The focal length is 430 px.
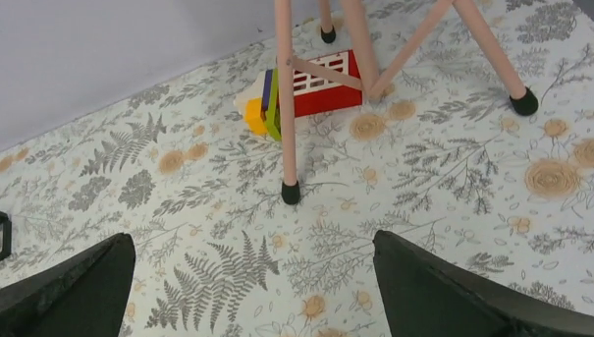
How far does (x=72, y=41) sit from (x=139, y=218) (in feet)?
1.026

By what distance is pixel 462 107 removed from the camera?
1.510ft

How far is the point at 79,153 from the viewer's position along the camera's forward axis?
0.651 m

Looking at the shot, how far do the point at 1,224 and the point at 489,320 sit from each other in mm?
715

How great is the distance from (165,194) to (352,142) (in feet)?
0.799

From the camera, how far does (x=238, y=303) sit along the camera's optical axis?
411mm

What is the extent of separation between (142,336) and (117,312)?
342 millimetres

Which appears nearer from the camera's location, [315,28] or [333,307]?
[333,307]

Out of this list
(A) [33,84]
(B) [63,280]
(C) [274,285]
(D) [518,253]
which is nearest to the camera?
(B) [63,280]

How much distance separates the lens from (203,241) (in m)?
0.469

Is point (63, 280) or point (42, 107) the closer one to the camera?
point (63, 280)

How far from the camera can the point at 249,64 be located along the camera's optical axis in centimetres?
63.0

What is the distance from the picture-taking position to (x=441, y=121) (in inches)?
18.06

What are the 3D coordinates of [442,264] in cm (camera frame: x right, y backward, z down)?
(3.7, -11.1, 2.5)

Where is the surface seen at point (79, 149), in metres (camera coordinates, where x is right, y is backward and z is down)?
(-0.354, -0.659, -0.031)

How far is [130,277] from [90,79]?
63.7 cm

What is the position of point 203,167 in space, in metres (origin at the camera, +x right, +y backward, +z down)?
(-0.121, -0.538, -0.001)

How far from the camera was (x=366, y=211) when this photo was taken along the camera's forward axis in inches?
16.74

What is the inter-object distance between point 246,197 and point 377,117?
0.567ft

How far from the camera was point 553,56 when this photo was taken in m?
0.460

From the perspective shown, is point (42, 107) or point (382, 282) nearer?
point (382, 282)

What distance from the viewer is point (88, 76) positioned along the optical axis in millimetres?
673

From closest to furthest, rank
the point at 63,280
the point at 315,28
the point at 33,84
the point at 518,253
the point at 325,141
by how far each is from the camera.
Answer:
the point at 63,280
the point at 518,253
the point at 325,141
the point at 315,28
the point at 33,84
